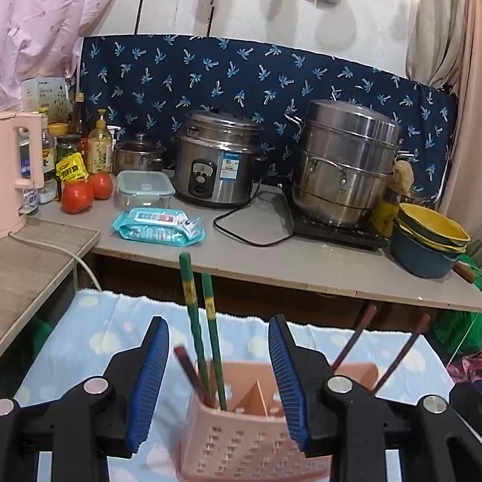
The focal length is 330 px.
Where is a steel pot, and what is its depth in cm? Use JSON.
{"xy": [138, 154], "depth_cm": 102.0}
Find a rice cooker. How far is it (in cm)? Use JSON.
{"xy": [220, 159], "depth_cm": 85.8}
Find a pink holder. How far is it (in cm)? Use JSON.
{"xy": [241, 447], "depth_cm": 23.5}
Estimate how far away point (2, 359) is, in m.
0.365
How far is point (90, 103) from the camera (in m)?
1.097
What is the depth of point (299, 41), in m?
1.033
